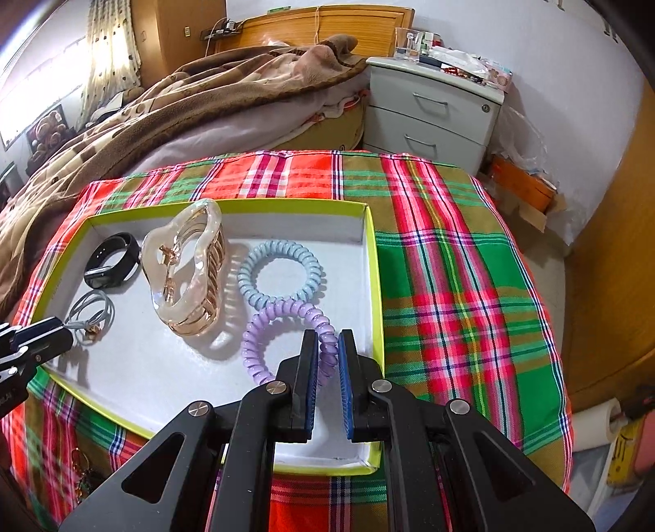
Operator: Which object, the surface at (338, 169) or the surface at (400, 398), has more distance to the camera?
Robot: That's the surface at (338, 169).
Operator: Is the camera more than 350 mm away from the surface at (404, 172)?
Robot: no
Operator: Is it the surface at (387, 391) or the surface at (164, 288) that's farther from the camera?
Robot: The surface at (164, 288) is farther.
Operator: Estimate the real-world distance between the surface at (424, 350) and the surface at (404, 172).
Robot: ~187 mm
